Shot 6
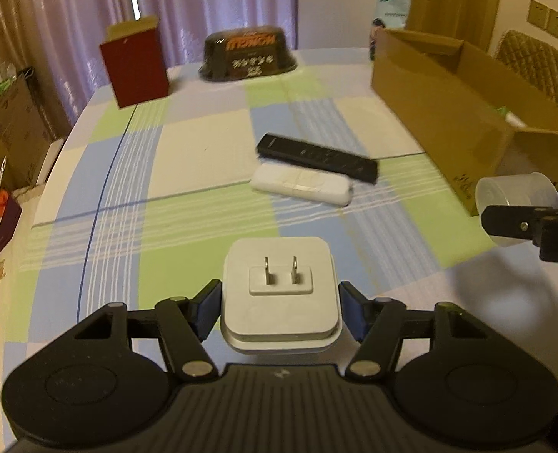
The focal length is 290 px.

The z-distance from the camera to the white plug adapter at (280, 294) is 13 cm.
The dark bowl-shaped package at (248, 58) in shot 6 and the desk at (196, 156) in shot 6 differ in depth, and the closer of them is the desk.
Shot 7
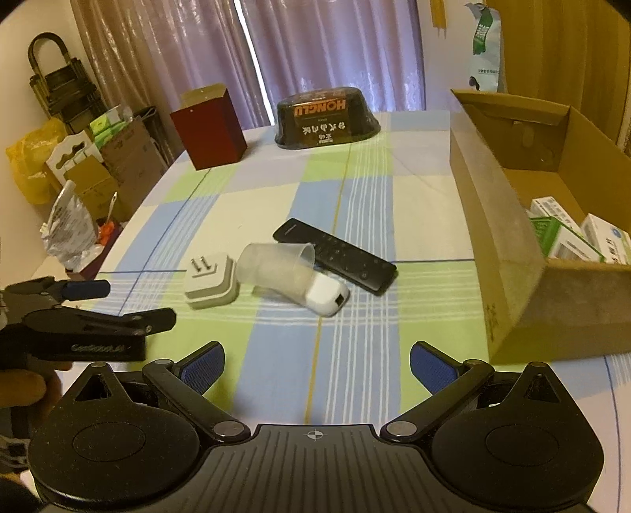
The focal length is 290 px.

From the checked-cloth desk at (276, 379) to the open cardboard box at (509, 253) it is 22 cm.
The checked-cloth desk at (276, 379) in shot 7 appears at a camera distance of 25 cm.
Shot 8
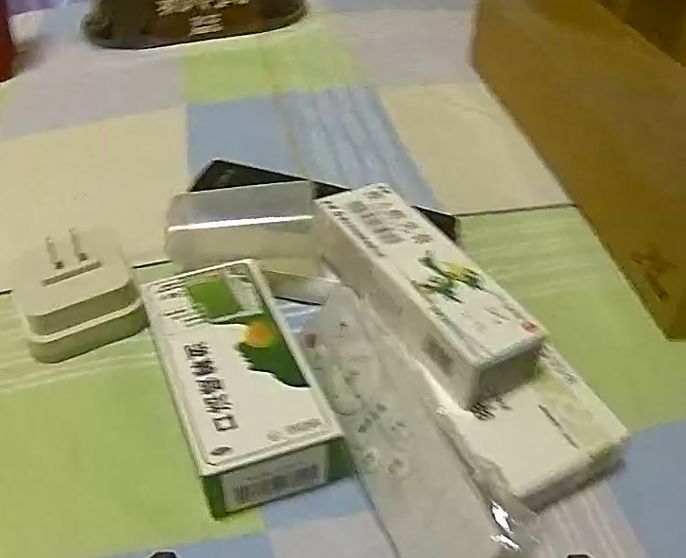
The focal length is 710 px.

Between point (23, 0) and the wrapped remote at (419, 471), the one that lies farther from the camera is point (23, 0).
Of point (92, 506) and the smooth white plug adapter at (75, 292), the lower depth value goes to point (92, 506).
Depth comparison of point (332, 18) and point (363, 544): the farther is point (332, 18).
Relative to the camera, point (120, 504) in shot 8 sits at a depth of 26 cm.
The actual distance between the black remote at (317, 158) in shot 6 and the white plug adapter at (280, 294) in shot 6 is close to 24 cm.
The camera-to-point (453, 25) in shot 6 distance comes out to 61 cm.
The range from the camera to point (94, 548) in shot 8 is 25 cm.
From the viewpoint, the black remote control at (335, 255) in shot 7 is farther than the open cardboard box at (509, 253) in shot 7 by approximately 14 cm.
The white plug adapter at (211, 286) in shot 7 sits 31 cm from the camera.
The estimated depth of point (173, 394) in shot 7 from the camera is 7 cm.
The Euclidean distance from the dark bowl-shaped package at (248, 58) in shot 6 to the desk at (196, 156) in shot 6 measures 27 cm.
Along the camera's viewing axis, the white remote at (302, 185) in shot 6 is 31 cm out.
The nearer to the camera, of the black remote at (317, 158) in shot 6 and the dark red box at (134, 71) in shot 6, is the black remote.
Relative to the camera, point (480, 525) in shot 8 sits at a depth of 22 cm.
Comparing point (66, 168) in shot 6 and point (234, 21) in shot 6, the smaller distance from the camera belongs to point (66, 168) in shot 6.
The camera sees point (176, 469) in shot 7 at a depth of 4 cm.
